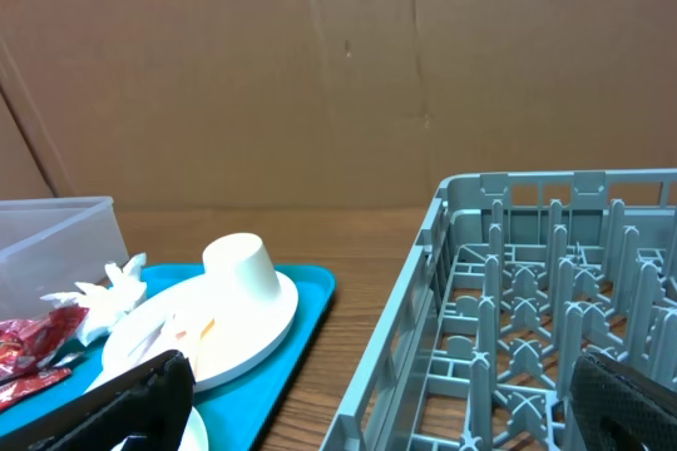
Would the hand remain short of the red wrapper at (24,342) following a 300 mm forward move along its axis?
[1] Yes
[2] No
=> [2] No
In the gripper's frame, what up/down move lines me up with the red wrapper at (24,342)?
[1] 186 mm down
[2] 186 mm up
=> [1] 186 mm down
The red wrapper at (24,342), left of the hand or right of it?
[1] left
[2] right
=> [1] left
